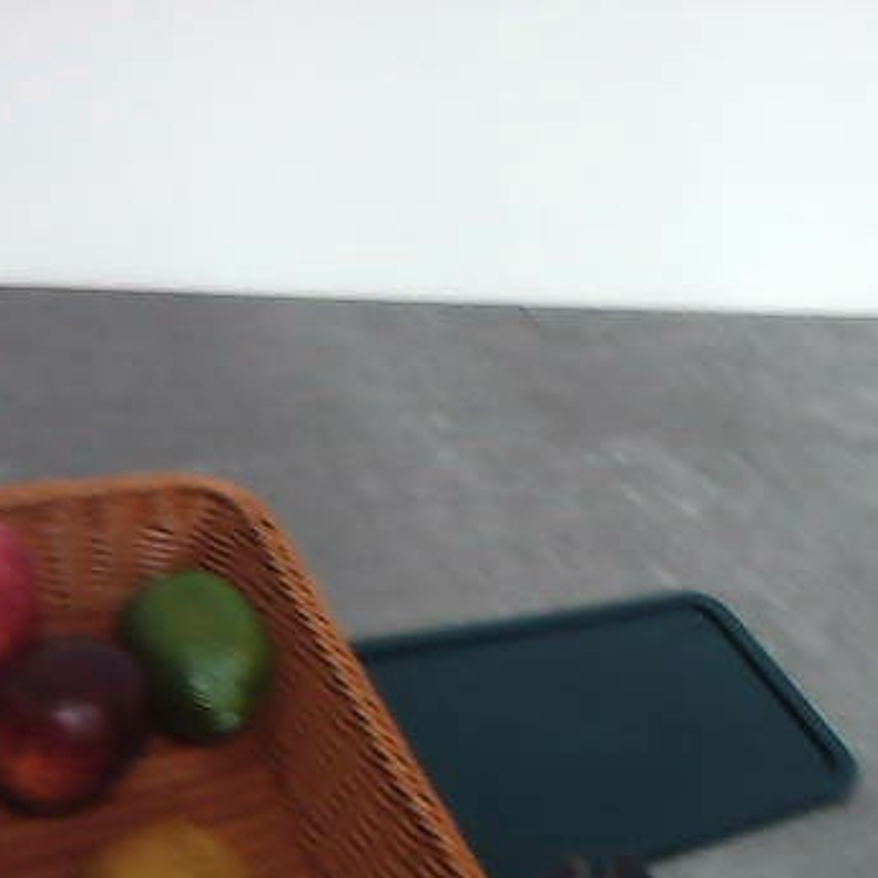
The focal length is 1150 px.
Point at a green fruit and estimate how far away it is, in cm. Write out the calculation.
Position in the image: (199, 637)
Edges: (170, 575), (233, 731)
Size in the image = sqrt((233 - 170)^2 + (731 - 575)^2) = 168 px
Physical size: about 7.2 cm
Depth = focal length * physical size / size in the image = 1150 * 7.2 / 168 = 49.3 cm
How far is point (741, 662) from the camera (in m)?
0.662
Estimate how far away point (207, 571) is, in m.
0.541
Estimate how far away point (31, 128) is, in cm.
67.6
